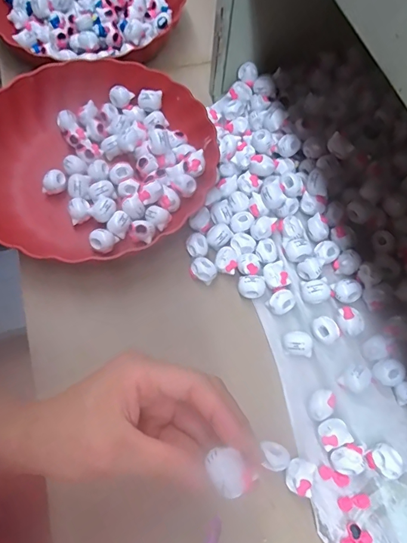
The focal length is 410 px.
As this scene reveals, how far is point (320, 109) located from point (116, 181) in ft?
0.757

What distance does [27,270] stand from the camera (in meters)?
0.381

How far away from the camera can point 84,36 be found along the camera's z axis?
1.560ft

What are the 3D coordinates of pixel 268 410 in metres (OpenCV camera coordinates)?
(0.056, 0.121, 0.352)

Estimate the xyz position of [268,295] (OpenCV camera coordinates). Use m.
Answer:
(0.062, 0.023, 0.389)

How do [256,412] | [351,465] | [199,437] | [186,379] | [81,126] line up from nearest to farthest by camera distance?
[186,379] < [199,437] < [351,465] < [256,412] < [81,126]

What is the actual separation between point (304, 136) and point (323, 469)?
1.030 ft

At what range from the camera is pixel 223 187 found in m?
0.421

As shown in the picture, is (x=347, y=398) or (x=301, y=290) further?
(x=301, y=290)

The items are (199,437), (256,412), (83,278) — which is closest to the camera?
(199,437)

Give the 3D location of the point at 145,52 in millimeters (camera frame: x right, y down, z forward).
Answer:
(-69, -259, 479)

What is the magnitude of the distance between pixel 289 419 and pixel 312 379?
0.041 meters

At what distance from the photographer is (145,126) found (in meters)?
0.455

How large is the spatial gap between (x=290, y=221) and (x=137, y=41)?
30.1cm

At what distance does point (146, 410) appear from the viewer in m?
0.238

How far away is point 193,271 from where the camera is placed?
0.389 metres

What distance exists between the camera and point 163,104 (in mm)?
466

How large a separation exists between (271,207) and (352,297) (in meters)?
0.114

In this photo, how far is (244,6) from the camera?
1.312ft

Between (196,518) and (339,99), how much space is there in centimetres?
42.6

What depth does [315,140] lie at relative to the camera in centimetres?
41.1

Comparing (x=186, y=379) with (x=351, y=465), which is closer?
(x=186, y=379)

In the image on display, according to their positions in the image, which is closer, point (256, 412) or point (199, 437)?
point (199, 437)
